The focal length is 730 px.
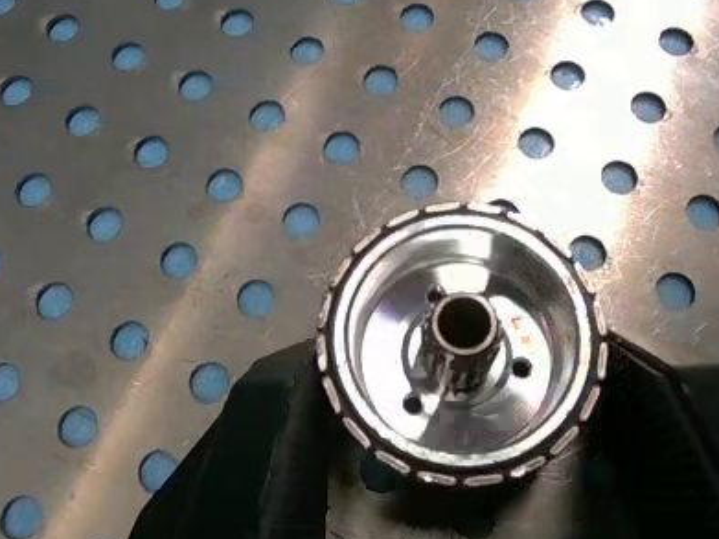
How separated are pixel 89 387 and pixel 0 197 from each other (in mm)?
39

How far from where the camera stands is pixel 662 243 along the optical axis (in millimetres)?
112

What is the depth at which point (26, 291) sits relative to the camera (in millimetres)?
121

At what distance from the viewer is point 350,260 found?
0.347 ft

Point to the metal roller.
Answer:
(460, 348)

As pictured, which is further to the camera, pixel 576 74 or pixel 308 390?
pixel 576 74

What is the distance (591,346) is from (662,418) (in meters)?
0.014

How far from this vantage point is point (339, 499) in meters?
0.105

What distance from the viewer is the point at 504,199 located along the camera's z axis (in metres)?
0.119

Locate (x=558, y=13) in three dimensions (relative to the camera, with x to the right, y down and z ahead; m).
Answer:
(0.036, -0.047, 0.129)

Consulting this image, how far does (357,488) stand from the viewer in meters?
0.105

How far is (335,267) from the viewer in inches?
4.58

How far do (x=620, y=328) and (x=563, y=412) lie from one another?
0.021 m

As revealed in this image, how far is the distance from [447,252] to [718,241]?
0.044 metres

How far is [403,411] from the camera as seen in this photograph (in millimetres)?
100

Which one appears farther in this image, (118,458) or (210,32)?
(210,32)

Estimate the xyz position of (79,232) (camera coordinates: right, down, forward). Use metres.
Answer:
(-0.047, -0.006, 0.124)
